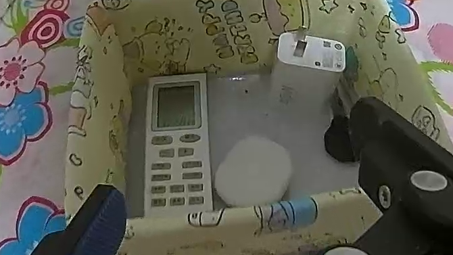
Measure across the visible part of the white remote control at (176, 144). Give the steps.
Physical size ≈ 4.3 cm
Edges: (146, 146), (208, 143)
Size in pixels = sqrt((208 - 146)^2 + (146 - 143)^2) = 62 px
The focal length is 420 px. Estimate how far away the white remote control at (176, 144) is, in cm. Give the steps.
Distance = focal length * physical size / size in pixels = 420 * 4.3 / 62 = 29.1 cm
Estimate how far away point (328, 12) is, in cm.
29.0
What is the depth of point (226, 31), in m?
0.288
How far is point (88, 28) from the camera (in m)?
0.236
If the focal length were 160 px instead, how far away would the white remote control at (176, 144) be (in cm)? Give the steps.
Distance = focal length * physical size / size in pixels = 160 * 4.3 / 62 = 11.1 cm
